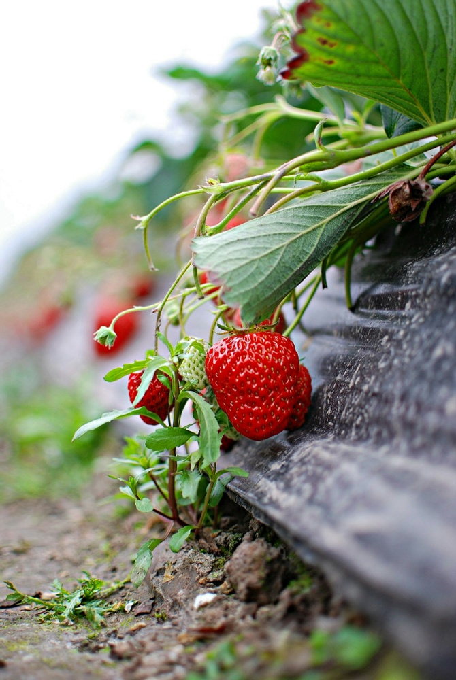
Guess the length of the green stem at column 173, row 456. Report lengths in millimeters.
~58 mm
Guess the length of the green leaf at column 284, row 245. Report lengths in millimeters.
~81 mm
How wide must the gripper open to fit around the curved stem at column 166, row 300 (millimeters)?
~2 mm
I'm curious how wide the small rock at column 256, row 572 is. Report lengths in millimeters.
~22 mm
